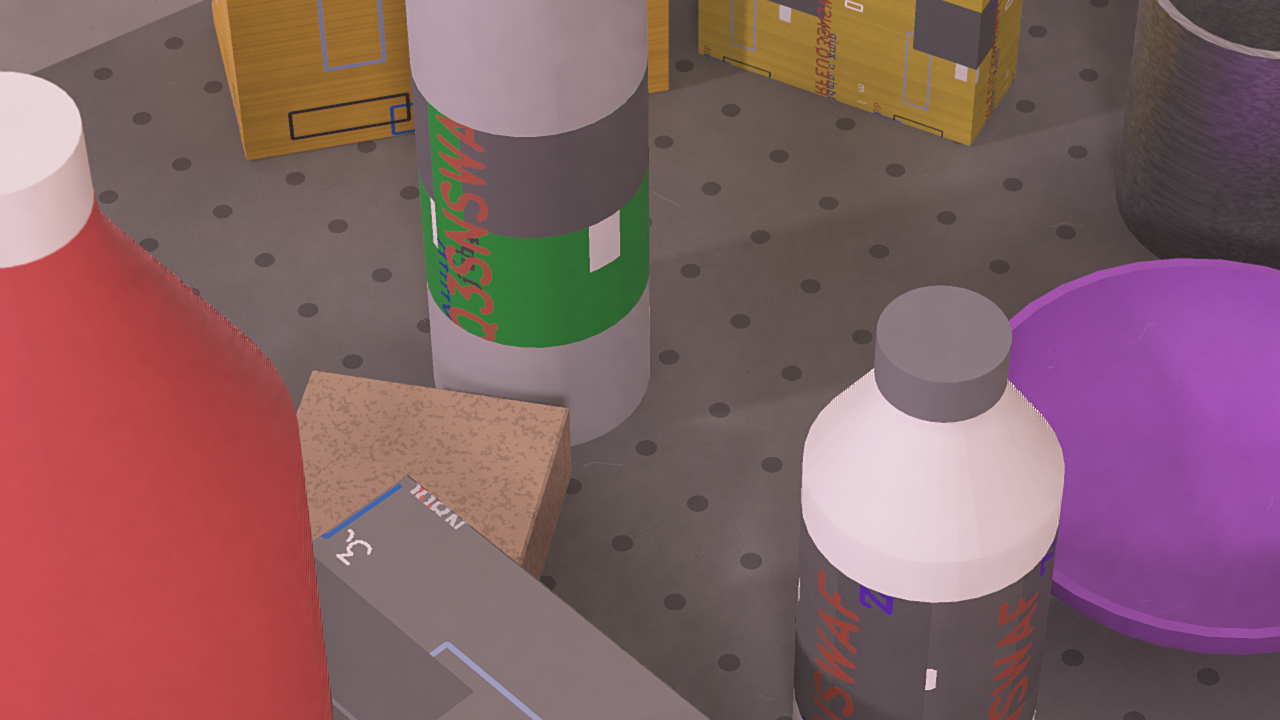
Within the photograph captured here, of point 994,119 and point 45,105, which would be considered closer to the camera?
point 45,105

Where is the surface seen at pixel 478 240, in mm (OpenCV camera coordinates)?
(-41, -31, 865)

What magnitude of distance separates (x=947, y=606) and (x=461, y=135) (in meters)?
0.174

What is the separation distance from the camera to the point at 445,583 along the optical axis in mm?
799

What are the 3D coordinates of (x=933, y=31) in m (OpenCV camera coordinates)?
(0.084, -0.095, 0.975)

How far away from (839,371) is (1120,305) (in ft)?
0.261

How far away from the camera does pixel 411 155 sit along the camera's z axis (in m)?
0.999

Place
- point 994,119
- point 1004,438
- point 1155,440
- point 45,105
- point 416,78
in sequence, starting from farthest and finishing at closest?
point 994,119, point 1155,440, point 416,78, point 1004,438, point 45,105

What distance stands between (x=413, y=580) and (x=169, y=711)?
0.206 metres

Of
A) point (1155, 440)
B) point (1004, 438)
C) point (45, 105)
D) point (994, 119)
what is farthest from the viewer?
point (994, 119)

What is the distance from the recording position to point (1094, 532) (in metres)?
0.891

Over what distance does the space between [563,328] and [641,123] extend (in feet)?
0.202

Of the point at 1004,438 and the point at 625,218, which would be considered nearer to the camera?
the point at 1004,438

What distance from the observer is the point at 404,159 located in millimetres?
998

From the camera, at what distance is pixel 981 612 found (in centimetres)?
77.7

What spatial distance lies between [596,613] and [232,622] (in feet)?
0.958

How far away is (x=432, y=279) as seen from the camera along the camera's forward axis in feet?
2.937

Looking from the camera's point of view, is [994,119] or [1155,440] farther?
[994,119]

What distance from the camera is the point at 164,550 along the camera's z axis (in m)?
0.576

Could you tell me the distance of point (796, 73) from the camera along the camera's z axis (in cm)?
101.3

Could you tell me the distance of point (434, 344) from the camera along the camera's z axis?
0.918 metres

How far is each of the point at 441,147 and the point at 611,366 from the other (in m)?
0.089

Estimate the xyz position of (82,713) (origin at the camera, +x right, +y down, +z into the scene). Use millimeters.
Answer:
(-97, 61, 588)
